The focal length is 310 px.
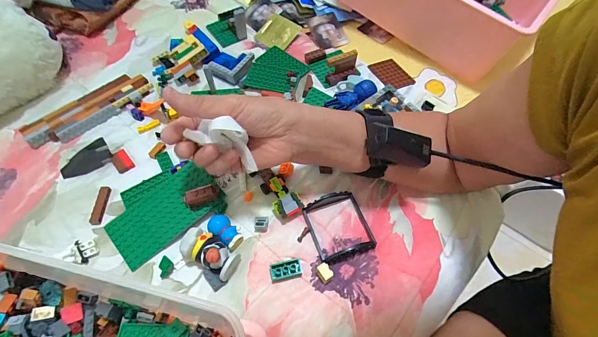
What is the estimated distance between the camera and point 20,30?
16.51 inches

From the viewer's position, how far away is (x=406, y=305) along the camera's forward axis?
321mm

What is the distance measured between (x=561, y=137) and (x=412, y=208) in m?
0.180

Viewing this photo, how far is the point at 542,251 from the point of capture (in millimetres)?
822

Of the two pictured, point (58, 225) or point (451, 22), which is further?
point (451, 22)

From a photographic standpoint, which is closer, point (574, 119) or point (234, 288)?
point (574, 119)

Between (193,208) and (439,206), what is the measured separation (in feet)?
0.975

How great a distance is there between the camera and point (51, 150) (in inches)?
16.59

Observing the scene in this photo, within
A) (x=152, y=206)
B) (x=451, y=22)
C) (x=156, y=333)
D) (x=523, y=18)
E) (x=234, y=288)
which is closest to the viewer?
(x=156, y=333)

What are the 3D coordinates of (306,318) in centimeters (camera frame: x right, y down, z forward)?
(0.8, 14.9, 31.2)

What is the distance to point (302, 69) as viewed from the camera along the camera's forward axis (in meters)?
0.494

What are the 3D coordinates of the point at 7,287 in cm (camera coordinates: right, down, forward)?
(-25.9, 10.6, 27.9)

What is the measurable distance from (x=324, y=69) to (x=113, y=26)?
0.380m

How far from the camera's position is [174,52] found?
50.3 cm

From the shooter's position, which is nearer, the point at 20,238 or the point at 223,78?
the point at 20,238

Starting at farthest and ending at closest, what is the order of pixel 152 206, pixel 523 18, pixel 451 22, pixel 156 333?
pixel 523 18 → pixel 451 22 → pixel 152 206 → pixel 156 333

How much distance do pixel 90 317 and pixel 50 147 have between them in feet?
0.837

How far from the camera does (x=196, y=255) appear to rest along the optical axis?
0.327 m

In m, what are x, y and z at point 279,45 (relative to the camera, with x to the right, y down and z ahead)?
(-0.033, -0.206, 0.525)

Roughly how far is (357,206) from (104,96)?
0.394 metres

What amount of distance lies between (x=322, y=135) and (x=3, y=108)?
44.9 cm

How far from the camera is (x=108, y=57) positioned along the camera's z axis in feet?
1.689

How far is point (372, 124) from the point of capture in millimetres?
307
